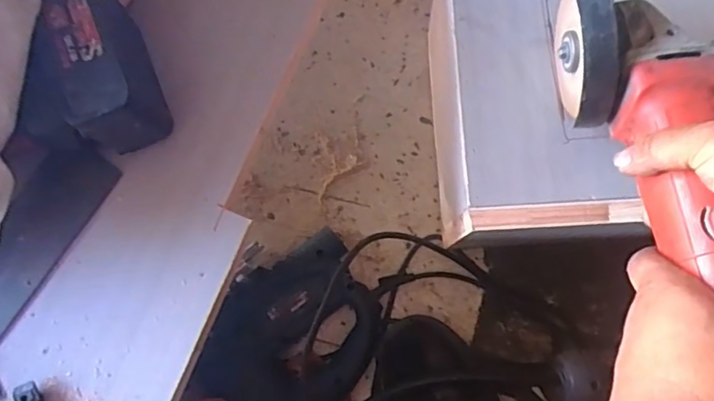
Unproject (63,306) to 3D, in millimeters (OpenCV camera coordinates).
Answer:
(-224, 81, 423)

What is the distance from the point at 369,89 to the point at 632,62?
0.38 meters

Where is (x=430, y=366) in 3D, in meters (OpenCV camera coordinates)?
(0.080, 0.180, 0.586)

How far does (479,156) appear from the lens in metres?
0.43

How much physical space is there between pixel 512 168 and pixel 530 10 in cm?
13.4

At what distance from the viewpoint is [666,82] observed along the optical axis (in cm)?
33.7

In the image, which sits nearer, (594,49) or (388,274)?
(594,49)

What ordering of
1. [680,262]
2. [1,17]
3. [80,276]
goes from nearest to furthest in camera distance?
[680,262] → [1,17] → [80,276]

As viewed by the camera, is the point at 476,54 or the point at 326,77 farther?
the point at 326,77

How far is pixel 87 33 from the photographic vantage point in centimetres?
38.5

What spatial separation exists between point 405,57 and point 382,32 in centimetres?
4.5

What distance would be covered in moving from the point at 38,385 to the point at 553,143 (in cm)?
43.3

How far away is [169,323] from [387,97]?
0.39m

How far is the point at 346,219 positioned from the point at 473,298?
0.18m

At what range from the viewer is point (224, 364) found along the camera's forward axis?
570 millimetres

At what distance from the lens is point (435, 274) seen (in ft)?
2.11

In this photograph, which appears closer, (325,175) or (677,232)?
(677,232)

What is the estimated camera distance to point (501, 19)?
1.454 ft

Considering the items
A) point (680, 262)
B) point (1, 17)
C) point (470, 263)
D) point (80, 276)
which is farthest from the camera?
point (470, 263)

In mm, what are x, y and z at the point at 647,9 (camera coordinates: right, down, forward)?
(199, -131, 365)

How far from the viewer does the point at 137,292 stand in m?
0.42

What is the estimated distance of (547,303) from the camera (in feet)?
2.06

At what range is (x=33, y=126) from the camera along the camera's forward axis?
1.311 ft
